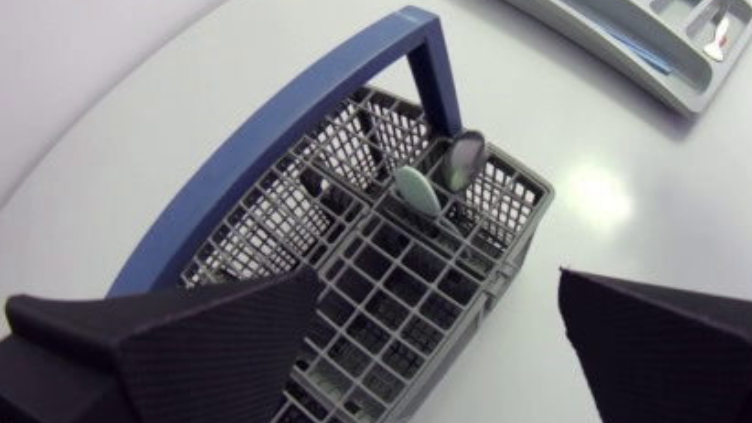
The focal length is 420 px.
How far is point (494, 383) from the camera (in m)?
0.268
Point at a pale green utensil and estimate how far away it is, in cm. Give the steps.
Position in the image: (416, 189)
Edges: (395, 170), (437, 213)
Size in pixels = √((437 − 395)² + (213 − 170)²) = 60 px
Actual size ≈ 2.9 cm
Distance from the camera = focal length × actual size / size in pixels = 420 × 2.9 / 60 = 20.3 cm
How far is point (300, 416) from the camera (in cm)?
16.8
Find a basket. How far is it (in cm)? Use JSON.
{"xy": [399, 304], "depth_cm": 19.0}
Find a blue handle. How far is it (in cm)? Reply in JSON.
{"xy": [293, 130], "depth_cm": 12.4}
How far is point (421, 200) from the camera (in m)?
0.198
